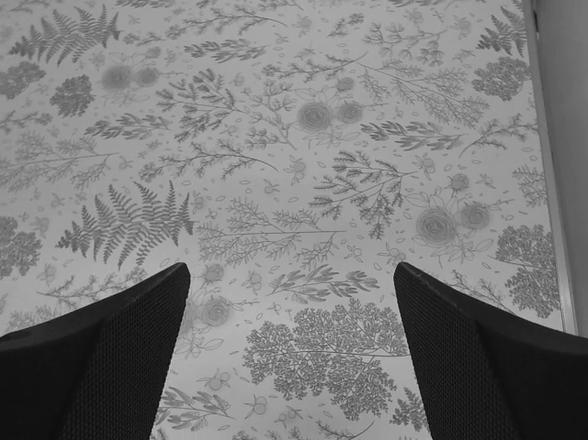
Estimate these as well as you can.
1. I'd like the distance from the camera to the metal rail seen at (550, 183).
About 0.369 meters.
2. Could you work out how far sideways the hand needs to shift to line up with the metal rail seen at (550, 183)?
Right by 0.266 meters.
